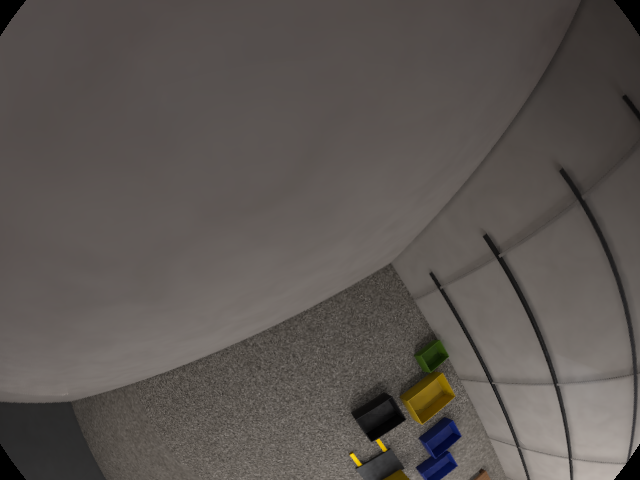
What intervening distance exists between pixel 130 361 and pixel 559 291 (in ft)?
9.881

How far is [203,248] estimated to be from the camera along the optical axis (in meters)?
0.551

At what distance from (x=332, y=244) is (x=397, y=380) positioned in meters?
2.305

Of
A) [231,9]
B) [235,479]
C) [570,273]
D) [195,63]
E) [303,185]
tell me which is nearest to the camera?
[231,9]

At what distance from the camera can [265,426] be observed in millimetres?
1992

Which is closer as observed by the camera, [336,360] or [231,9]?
[231,9]

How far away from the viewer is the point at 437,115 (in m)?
0.551

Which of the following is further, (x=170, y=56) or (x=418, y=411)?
(x=418, y=411)

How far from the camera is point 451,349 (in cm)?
233.9

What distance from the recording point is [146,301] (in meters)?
0.597

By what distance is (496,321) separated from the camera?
154.9 centimetres

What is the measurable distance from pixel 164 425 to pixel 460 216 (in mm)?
4101

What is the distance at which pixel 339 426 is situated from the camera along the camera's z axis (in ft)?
6.738

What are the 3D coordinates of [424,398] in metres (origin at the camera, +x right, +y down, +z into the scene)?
(1.328, 2.014, 2.206)

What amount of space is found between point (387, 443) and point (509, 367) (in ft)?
5.583

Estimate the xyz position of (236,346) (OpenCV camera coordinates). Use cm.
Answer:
(-99.3, 126.6, 239.5)

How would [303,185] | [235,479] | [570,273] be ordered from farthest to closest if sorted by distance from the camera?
[235,479] > [570,273] > [303,185]

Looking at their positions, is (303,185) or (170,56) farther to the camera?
(303,185)

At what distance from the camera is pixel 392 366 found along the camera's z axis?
7.905ft

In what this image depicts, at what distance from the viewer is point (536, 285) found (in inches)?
42.86

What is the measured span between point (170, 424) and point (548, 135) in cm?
445.6

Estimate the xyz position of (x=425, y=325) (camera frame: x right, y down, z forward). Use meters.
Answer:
(1.389, 1.126, 2.649)

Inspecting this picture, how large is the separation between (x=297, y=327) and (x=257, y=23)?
106.95 inches
